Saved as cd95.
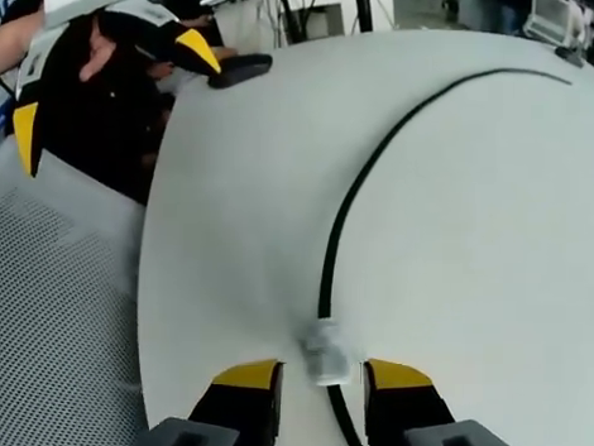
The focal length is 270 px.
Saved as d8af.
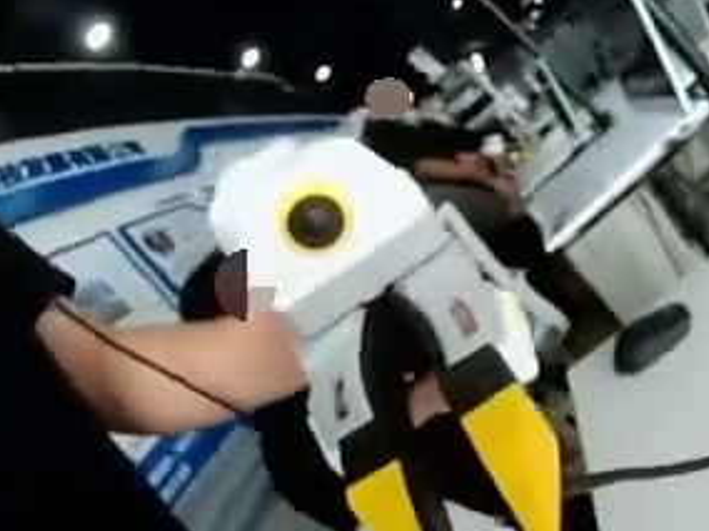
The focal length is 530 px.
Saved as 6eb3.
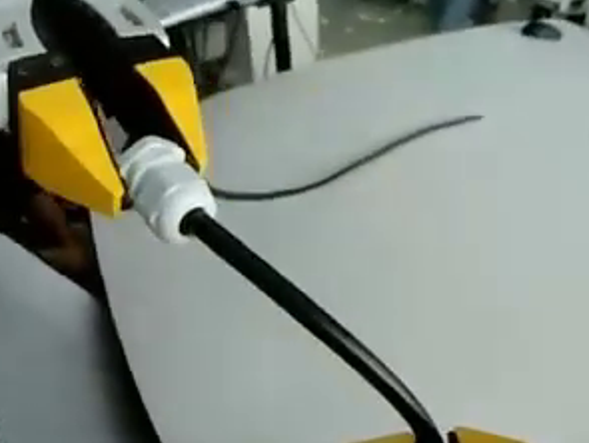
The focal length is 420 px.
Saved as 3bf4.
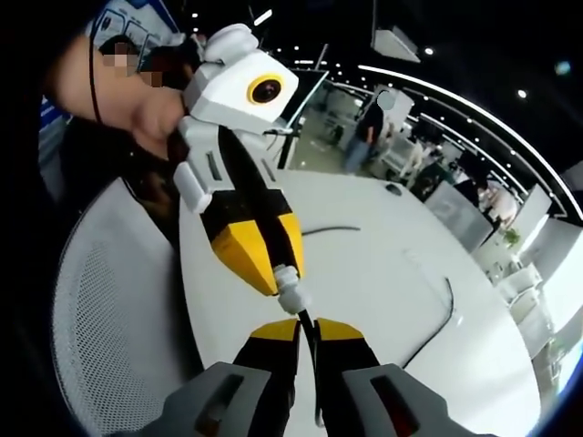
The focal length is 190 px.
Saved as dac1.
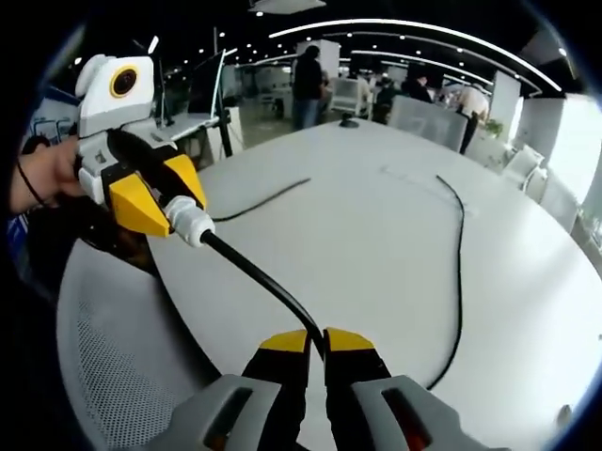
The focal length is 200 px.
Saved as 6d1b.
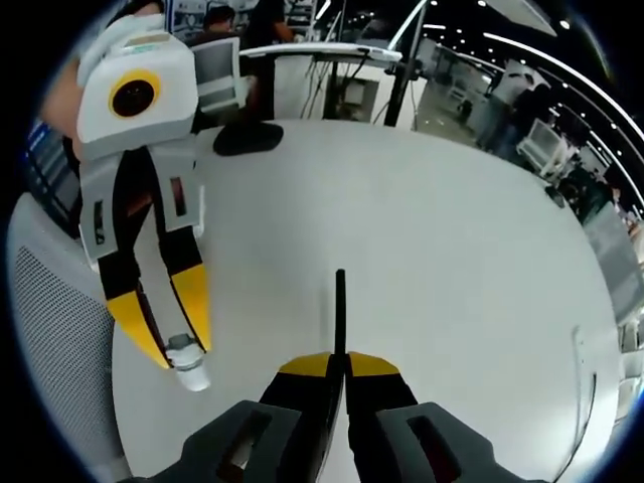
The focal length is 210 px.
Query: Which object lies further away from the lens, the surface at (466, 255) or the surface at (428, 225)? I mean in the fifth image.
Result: surface at (428, 225)
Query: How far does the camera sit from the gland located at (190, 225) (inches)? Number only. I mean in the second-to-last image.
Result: 3.4
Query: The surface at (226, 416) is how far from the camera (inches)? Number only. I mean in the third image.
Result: 10.2
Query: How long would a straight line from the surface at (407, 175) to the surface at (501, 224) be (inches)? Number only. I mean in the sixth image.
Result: 6.4
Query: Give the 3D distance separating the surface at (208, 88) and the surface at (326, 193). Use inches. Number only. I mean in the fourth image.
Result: 22.8
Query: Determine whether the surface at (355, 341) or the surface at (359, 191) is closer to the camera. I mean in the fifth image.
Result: surface at (355, 341)
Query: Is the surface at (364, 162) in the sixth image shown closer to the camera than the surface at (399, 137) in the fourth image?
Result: Yes
